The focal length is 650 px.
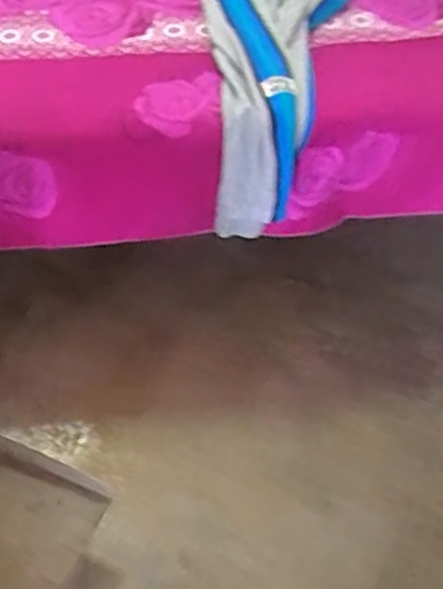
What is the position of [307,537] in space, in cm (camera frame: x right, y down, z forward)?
(14.7, 43.5, 117.9)

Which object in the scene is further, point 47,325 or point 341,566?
point 47,325

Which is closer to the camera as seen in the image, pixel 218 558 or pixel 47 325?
pixel 218 558

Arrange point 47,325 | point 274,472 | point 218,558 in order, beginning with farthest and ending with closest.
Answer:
point 47,325 > point 274,472 > point 218,558

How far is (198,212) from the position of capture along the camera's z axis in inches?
46.20

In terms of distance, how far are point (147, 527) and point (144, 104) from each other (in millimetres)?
730

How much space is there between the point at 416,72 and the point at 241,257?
50.1cm

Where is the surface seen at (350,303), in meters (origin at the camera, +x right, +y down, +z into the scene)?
(0.279, 0.023, 1.517)

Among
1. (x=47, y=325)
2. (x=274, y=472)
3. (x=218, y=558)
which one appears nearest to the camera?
(x=218, y=558)

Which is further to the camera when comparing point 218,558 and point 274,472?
point 274,472

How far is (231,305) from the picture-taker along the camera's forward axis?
1.446 metres

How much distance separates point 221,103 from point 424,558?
857mm

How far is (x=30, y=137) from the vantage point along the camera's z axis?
1016 mm

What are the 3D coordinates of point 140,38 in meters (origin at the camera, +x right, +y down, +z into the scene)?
(-0.151, -0.458, 1.182)

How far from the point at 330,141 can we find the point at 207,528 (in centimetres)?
70.5

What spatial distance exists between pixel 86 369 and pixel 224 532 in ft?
1.421

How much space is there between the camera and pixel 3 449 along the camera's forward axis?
3.472 ft

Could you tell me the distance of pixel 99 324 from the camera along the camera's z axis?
140.2 centimetres

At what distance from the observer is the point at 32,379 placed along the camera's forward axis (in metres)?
1.312

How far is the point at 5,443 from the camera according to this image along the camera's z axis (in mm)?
1060

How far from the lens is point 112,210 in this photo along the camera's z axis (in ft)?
3.781

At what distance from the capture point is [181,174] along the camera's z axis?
1119mm

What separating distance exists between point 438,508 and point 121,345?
683 millimetres
